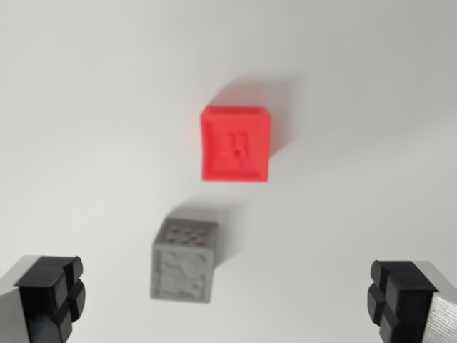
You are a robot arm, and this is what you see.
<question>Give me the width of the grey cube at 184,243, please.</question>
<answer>5.3 cm.</answer>
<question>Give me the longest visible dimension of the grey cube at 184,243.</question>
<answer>7.5 cm.</answer>
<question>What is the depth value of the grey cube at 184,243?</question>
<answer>31.8 cm.</answer>
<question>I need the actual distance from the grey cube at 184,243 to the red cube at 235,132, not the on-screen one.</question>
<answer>11.0 cm.</answer>
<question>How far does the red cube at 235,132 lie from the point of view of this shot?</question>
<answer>28.1 cm.</answer>
